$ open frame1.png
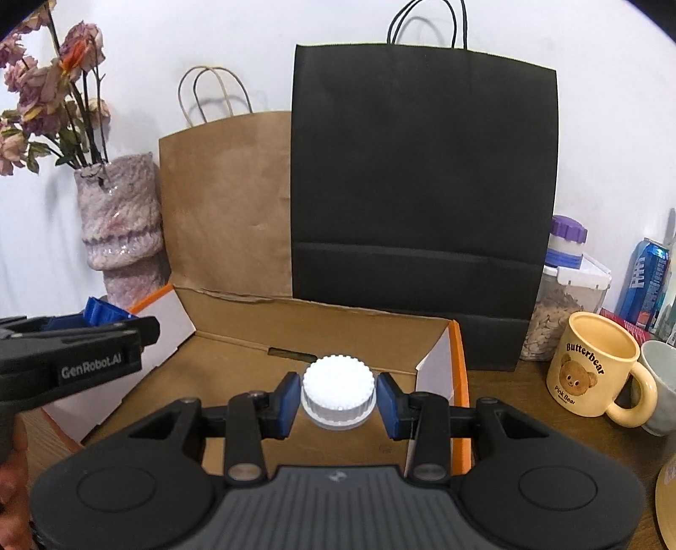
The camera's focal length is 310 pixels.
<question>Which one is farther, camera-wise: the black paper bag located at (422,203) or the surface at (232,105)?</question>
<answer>surface at (232,105)</answer>
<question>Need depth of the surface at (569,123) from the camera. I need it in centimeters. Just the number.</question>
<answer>28.1</answer>
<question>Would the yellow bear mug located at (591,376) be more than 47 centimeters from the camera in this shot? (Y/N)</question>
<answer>N</answer>
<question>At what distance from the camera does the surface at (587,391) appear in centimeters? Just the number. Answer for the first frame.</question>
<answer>23.1</answer>
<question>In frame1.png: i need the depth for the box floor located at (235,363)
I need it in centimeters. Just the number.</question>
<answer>33.4</answer>
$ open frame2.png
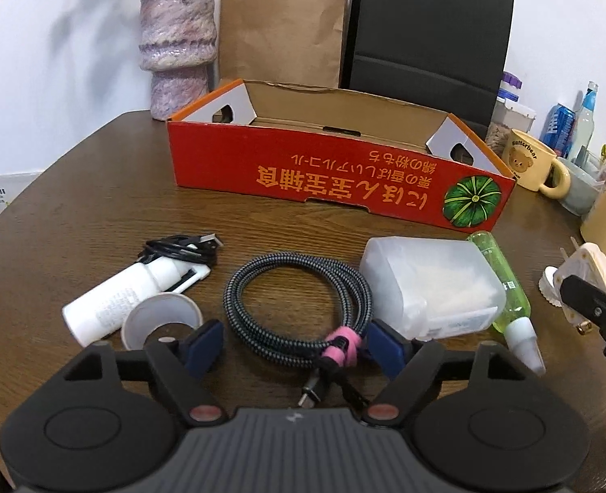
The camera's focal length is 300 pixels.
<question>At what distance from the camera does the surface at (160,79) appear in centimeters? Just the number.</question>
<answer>40.4</answer>
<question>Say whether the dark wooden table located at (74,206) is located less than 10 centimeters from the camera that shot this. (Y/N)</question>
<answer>N</answer>
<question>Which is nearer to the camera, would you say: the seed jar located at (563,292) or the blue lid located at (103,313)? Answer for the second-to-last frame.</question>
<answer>blue lid</answer>
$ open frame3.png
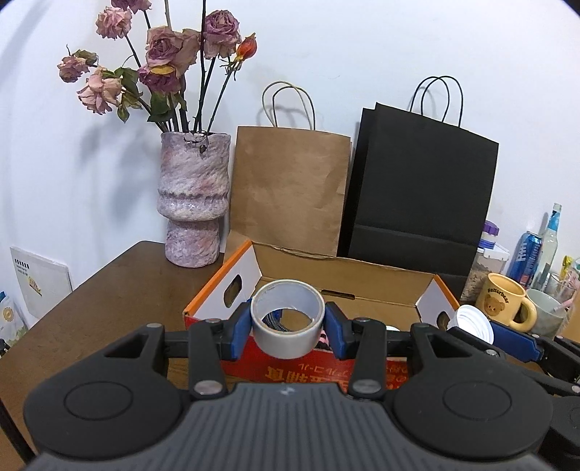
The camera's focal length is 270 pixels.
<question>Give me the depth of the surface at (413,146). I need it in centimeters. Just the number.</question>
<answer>38.7</answer>
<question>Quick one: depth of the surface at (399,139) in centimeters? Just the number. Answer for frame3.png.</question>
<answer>38.6</answer>
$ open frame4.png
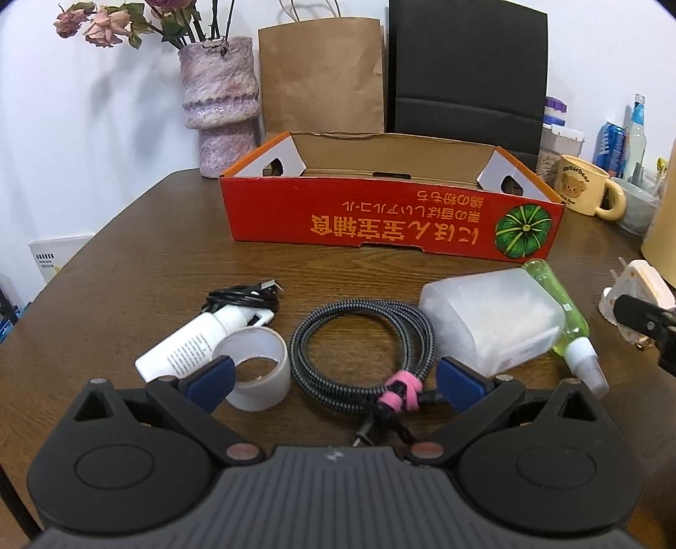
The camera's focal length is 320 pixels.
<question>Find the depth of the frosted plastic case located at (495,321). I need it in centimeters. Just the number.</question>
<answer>16.4</answer>
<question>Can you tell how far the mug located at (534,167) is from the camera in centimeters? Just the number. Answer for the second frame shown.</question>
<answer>38.3</answer>
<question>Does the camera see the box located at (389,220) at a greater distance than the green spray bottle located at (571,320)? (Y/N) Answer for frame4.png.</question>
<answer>Y</answer>
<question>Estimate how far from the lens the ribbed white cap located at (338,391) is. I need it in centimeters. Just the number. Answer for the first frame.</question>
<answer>14.0</answer>
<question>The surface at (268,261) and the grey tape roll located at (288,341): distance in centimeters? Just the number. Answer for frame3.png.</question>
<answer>33.3</answer>
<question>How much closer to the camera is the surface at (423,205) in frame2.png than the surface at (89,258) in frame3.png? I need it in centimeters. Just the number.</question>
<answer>36.7</answer>
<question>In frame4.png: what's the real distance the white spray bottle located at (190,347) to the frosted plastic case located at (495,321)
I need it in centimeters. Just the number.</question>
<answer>17.7</answer>
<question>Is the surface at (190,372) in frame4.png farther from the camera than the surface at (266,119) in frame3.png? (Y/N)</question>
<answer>N</answer>
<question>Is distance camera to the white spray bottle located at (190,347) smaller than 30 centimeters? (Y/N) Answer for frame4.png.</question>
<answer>Y</answer>
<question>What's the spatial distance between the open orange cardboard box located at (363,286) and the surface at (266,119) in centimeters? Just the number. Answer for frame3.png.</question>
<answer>36.3</answer>
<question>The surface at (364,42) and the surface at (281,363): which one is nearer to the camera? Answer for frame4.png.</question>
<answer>surface at (281,363)</answer>
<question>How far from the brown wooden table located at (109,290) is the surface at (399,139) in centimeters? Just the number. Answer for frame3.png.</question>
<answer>52.8</answer>
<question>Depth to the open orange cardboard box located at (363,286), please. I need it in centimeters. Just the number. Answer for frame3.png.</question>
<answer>45.1</answer>
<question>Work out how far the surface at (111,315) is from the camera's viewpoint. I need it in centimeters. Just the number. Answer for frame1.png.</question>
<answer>16.2</answer>
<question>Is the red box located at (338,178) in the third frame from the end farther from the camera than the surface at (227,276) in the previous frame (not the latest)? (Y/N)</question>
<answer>N</answer>
